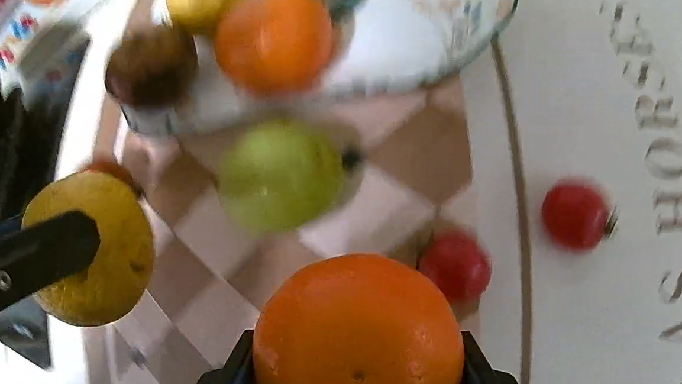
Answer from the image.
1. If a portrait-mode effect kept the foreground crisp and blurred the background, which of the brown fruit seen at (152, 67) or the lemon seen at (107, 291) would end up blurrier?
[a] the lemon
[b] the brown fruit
[b] the brown fruit
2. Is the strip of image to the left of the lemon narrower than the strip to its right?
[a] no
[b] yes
[b] yes
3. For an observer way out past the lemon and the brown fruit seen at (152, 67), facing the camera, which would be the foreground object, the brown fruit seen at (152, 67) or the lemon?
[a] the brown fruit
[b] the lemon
[a] the brown fruit
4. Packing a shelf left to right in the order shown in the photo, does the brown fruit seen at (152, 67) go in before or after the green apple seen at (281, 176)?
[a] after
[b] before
[b] before
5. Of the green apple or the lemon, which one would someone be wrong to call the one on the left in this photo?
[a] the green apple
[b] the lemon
[a] the green apple
